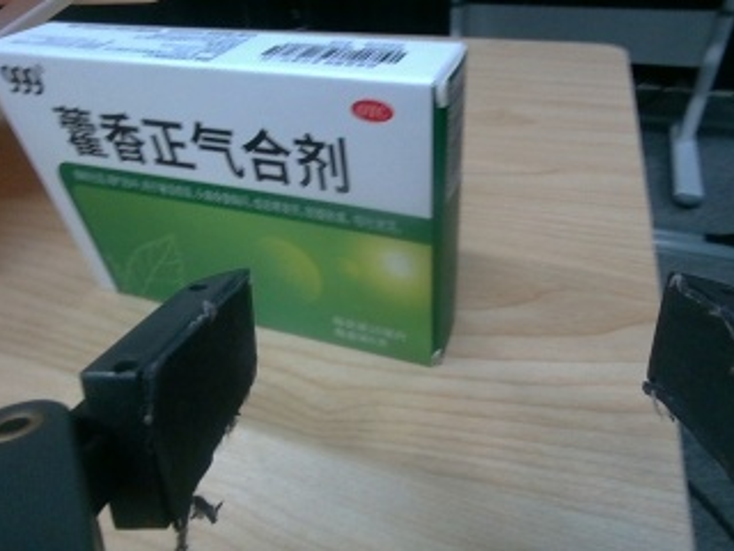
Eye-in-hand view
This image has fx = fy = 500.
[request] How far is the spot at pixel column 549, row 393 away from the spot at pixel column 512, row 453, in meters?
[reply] I get 0.025 metres.
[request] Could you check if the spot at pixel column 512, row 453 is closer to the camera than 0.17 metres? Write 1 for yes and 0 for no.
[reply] 1
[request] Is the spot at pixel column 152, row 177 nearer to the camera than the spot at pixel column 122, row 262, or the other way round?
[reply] The spot at pixel column 152, row 177 is closest.
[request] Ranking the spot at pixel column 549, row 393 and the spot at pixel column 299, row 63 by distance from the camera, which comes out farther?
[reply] The farther one is the spot at pixel column 549, row 393.
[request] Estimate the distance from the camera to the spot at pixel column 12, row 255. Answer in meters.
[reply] About 0.232 metres.
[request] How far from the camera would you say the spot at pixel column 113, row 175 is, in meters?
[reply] That's 0.163 metres.
